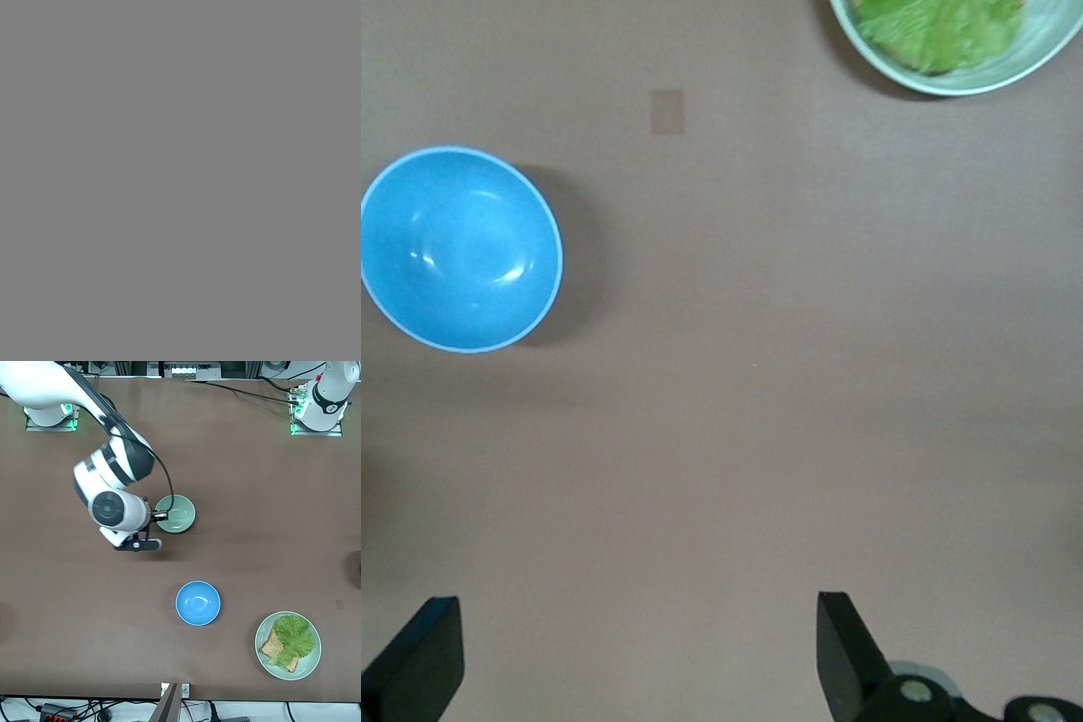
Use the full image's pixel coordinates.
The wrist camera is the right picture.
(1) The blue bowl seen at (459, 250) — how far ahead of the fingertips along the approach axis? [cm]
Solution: Approximately 28.4 centimeters
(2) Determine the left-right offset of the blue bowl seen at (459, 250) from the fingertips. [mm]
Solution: Left 151 millimeters
